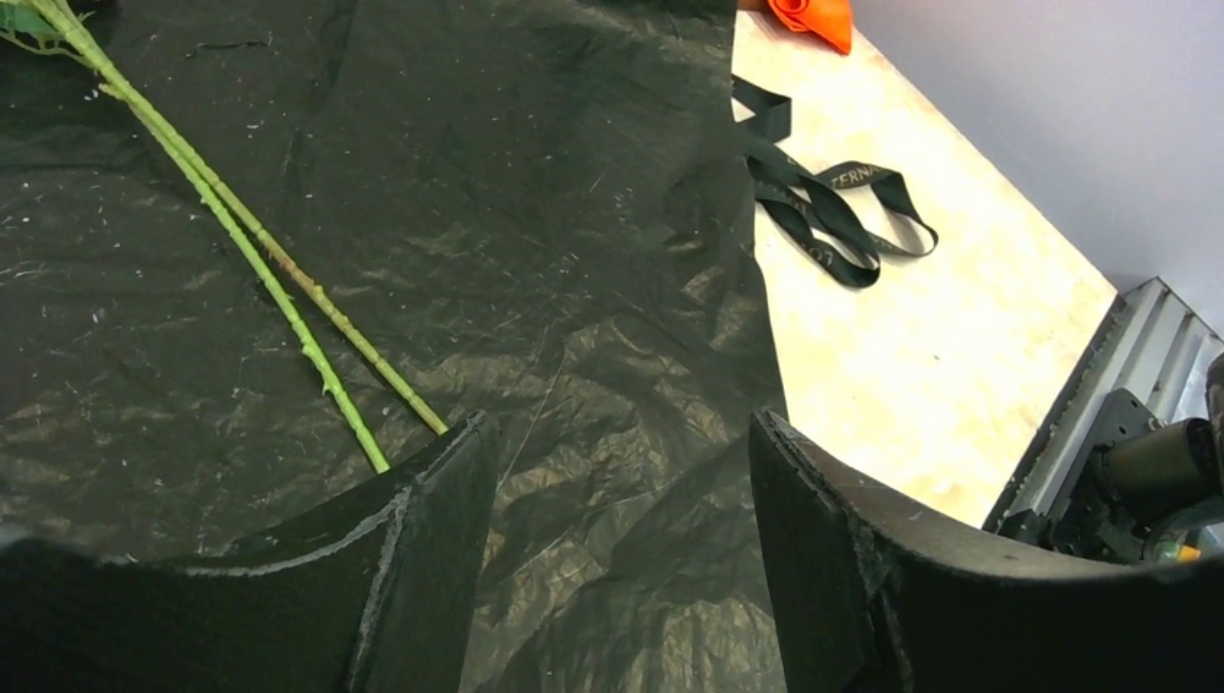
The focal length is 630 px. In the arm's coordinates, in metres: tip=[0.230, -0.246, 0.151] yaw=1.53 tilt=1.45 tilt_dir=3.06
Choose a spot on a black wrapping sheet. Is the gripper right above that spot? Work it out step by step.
Black wrapping sheet: pixel (474, 147)
Going straight down, the gripper lands at: (509, 564)
Gap right in the picture ≈ -0.047 m
Gap up in the picture ≈ 0.224 m
Picture right, in the arm's axes = (cos(yaw), sin(yaw)) = (cos(1.53), sin(1.53)) = (0.041, 0.999)
Picture up, in the arm's axes = (-sin(yaw), cos(yaw)) = (-0.999, 0.041)
Move = gap right · picture right + gap up · picture up = -0.047 · (0.041, 0.999) + 0.224 · (-0.999, 0.041) = (-0.226, -0.038) m
New position = tip + move = (0.230, -0.246) + (-0.226, -0.038) = (0.004, -0.284) m
Distance to move = √((-0.226)² + (-0.038)²) = 0.229 m
Lined up (within 0.02 m)? 0.229 ≥ 0.02, so no
